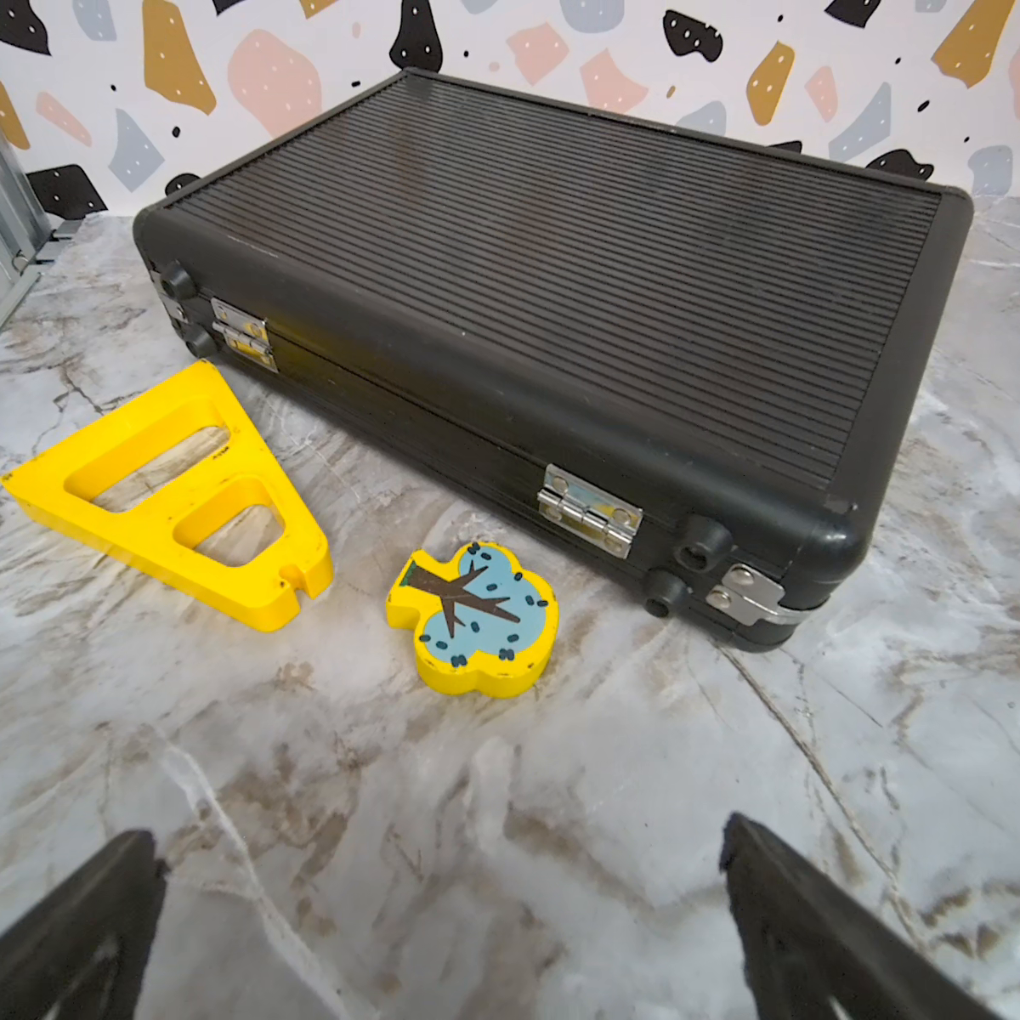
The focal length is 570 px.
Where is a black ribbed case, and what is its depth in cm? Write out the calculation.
Pixel: (563, 291)
Endpoints: (160, 200), (903, 434)
Size in the image = √((903 − 160)² + (434 − 200)²) = 779 px
True size ≈ 28.9 cm
Depth = focal length × true size / size in the image = 570 × 28.9 / 779 = 21.1 cm
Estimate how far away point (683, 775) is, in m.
0.169
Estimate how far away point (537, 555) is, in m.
0.217
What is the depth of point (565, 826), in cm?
16.2
